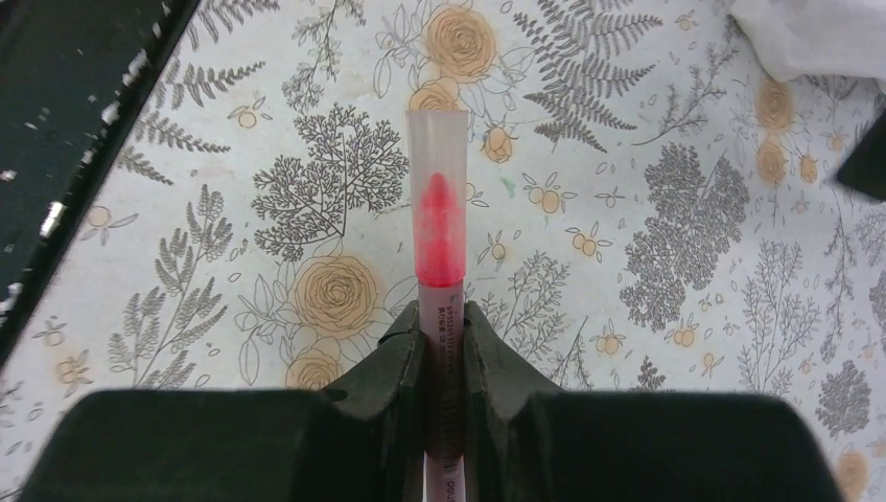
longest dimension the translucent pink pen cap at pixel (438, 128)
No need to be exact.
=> approx. 4 cm
